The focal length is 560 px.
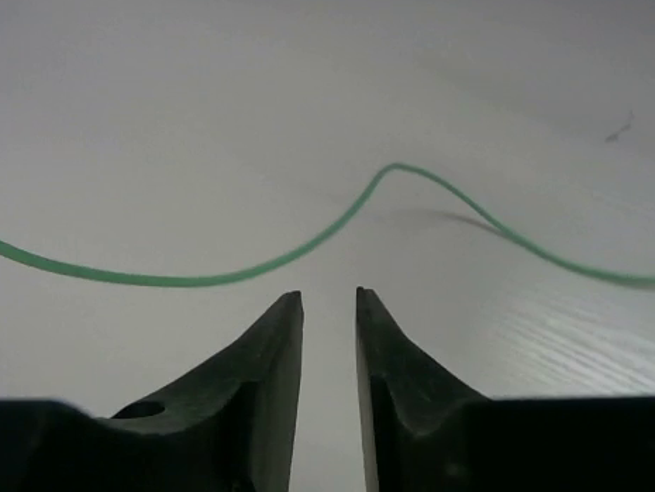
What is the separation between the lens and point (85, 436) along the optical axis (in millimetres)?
41

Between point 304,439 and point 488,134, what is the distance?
0.707ft

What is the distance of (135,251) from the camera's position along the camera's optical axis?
38.9cm

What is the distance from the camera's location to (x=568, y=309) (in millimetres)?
299

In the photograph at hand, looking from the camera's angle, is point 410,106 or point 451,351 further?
point 410,106

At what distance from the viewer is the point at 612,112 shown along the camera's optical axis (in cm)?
33.3

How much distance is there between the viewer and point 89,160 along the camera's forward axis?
430 millimetres

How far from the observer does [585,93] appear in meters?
0.342

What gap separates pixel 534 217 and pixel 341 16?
0.707 feet

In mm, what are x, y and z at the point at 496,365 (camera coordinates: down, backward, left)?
(65, -299, -91)

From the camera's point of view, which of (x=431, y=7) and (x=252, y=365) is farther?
(x=431, y=7)

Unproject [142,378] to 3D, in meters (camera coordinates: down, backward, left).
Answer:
(0.083, -0.353, 0.115)

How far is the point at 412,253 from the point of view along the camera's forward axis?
1.100 feet

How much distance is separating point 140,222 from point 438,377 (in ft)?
1.129

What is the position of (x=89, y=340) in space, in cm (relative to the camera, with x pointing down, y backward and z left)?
(6.2, -37.3, 15.7)

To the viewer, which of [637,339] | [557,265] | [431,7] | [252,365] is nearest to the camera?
[252,365]

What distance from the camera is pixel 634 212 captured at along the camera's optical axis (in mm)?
308

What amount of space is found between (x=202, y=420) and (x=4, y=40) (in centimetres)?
56.5

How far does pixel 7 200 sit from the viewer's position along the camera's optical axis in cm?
43.7

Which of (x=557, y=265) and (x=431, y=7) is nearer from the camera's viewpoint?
(x=557, y=265)

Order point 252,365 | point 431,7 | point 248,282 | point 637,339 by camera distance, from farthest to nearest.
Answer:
1. point 431,7
2. point 248,282
3. point 637,339
4. point 252,365

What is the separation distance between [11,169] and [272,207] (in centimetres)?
23.1

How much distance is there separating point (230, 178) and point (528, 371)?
0.230 metres
